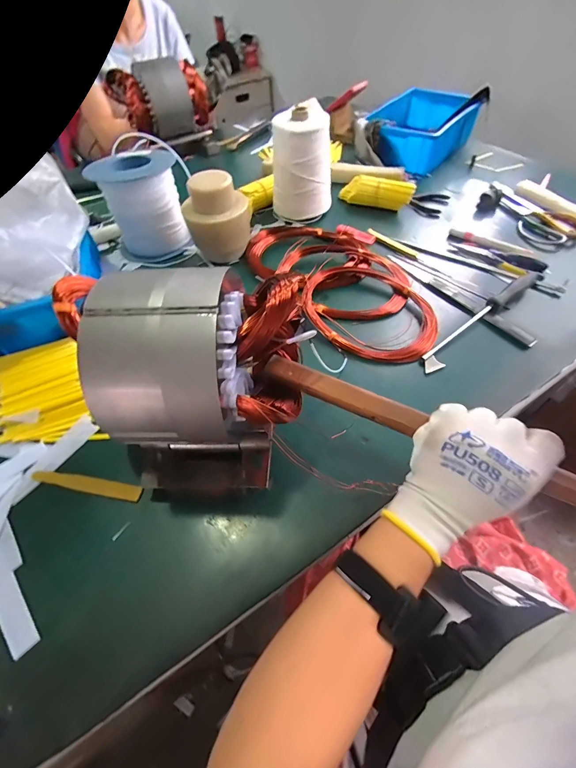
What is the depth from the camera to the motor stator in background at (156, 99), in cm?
86.5
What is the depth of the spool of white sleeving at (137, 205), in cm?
59.7
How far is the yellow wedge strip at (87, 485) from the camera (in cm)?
35.5
